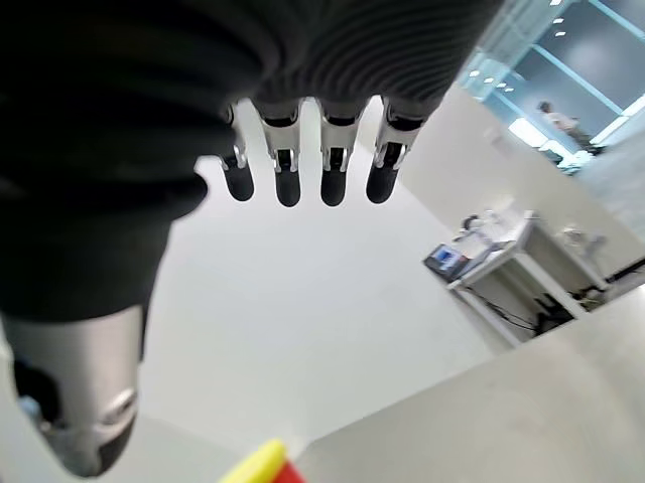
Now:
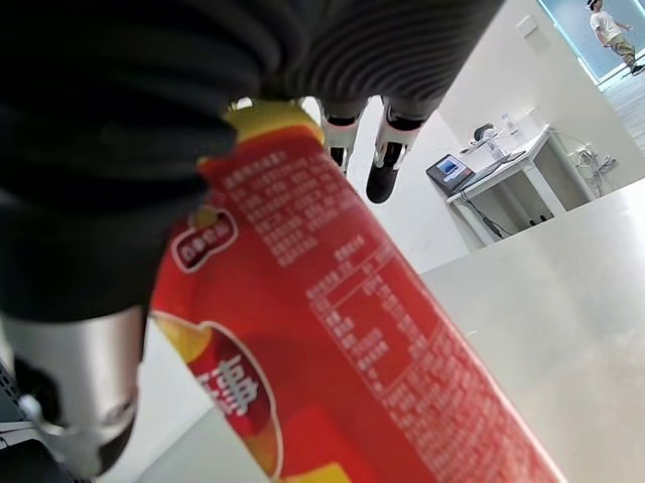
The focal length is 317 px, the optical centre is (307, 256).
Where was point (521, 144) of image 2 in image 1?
[508, 232]
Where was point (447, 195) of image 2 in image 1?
[447, 282]
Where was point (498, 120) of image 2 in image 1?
[482, 212]
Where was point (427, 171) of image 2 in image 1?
[424, 262]
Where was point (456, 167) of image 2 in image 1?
[450, 255]
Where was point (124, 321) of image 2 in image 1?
on the gripper
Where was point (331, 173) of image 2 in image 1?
moved
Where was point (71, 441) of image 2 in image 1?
on the gripper
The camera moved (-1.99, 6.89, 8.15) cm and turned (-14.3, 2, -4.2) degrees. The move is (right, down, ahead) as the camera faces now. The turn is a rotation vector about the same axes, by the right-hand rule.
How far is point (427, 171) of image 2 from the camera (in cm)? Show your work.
In image 1: (424, 262)
Lens distortion: small
Without the rotation = (424, 262) rotated by (14.3, -2, 4.2) degrees = (416, 190)
Parallax in y = 190 - 171 = 19 px
Pixels from centre = 190 - 256 = -66 px
Depth = (focal length * move down - pixels from centre * move ahead) / parallax = (317 * 6.89 - (-66) * 8.15) / 19 = (2184.13 - (-537.9)) / 19 = 2722.03 / 19 = 143.3 cm
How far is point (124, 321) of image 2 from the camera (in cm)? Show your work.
In image 1: it moves with the camera, so can't triangulate
Estimated depth: about 5.8 cm
